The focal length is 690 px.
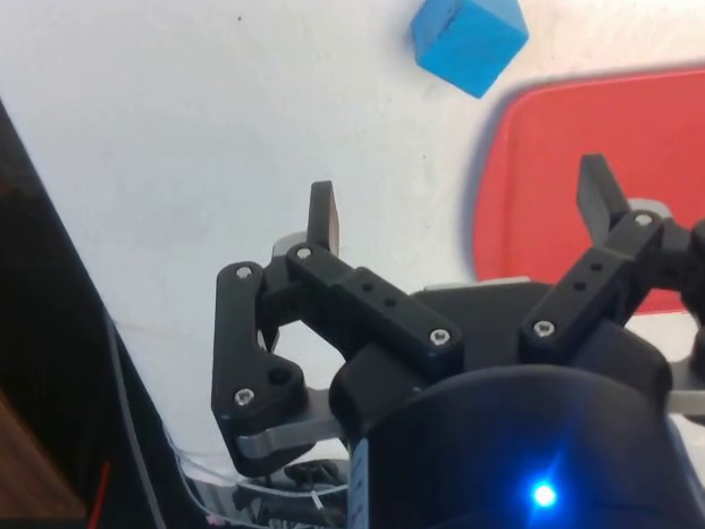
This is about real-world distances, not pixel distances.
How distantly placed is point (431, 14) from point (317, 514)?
2.350 ft

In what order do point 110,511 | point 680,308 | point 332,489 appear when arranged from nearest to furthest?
point 680,308, point 332,489, point 110,511

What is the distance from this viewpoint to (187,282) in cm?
63.7

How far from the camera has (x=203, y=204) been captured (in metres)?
0.569

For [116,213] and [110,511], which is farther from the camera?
[110,511]

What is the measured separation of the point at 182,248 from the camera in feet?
1.984

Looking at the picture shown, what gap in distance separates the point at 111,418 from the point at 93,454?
6.8cm

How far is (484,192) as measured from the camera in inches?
20.53

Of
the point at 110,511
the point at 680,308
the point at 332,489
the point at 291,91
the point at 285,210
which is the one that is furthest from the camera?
the point at 110,511

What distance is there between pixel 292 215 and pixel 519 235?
0.635 ft

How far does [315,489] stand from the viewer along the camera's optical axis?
919 mm

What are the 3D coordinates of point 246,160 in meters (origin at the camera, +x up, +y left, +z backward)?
(0.080, 0.082, -0.536)

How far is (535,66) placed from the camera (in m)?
0.477

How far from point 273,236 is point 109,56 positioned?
0.634 ft

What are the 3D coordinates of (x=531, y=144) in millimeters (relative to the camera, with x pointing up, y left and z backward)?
(90, -135, -521)

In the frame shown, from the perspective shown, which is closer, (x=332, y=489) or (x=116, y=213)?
(x=116, y=213)

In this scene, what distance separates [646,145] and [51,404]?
1.085 m

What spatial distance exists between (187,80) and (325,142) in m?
0.107

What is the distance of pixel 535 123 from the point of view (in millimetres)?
507

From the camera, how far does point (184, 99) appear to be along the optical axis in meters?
0.497

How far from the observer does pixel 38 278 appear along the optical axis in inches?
57.79

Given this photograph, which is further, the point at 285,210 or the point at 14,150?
the point at 14,150

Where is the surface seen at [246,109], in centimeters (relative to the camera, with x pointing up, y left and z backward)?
(11.2, 7.6, -50.2)
